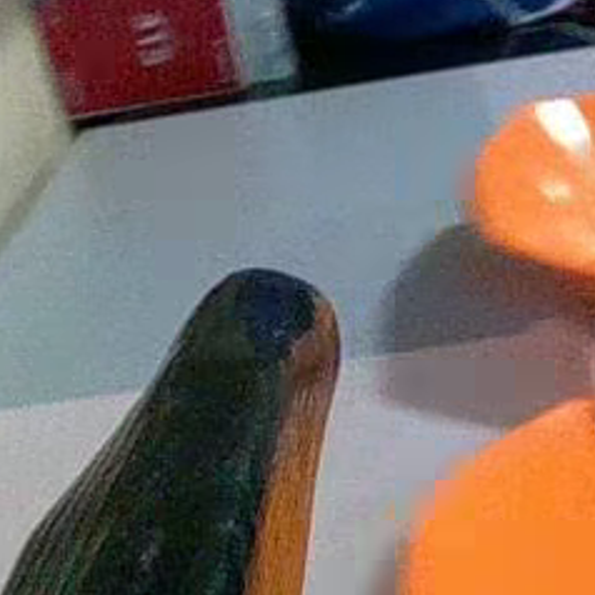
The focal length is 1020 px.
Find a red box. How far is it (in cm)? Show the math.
Position in the image: (136, 38)
Opposite edges: (50, 55), (228, 26)
Apparent span = √((228 - 50)² + (55 - 26)²) = 180 px
True span ≈ 14.3 cm
Distance from the camera = focal length · true span / apparent span = 1020 · 14.3 / 180 = 81.0 cm
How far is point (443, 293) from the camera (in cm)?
46.3
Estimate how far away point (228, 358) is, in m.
0.08
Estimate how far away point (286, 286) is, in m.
0.09
